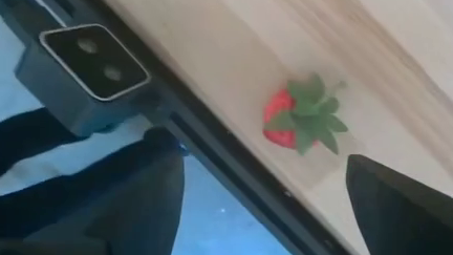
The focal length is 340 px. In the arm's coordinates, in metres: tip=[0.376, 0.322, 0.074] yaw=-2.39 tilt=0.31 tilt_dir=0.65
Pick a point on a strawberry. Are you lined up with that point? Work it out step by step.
Strawberry: pixel (302, 122)
Spot straight below the gripper: (293, 123)
Offset right in the image ~ 0.004 m
Offset up in the image ~ 0.001 m
Image right, in the arm's axes = (cos(yaw), sin(yaw)) = (cos(-2.39), sin(-2.39)) = (-0.731, -0.683)
Image up, in the arm's axes = (-sin(yaw), cos(yaw)) = (0.683, -0.731)
Move = offset right * image right + offset up * image up = 0.004 * (-0.731, -0.683) + 0.001 * (0.683, -0.731) = (-0.002, -0.003) m
Goal = tip + move = (0.376, 0.322) + (-0.002, -0.003) = (0.374, 0.319) m
Length of the move = sqrt((-0.002)**2 + (-0.003)**2) = 0.004 m
Lined up (within 0.02 m)? 0.004 < 0.02, so yes
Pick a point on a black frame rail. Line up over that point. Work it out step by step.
Black frame rail: pixel (77, 4)
Spot straight below the gripper: (293, 123)
Offset right in the image ~ -0.126 m
Offset up in the image ~ 0.047 m
Image right, in the arm's axes = (cos(yaw), sin(yaw)) = (cos(-2.39), sin(-2.39)) = (-0.731, -0.683)
Image up, in the arm's axes = (-sin(yaw), cos(yaw)) = (0.683, -0.731)
Move = offset right * image right + offset up * image up = -0.126 * (-0.731, -0.683) + 0.047 * (0.683, -0.731) = (0.124, 0.052) m
Goal = tip + move = (0.376, 0.322) + (0.124, 0.052) = (0.500, 0.374) m
Length of the move = sqrt(0.124**2 + 0.052**2) = 0.134 m
Lined up before the move (within 0.02 m)? 0.134 >= 0.02, so no
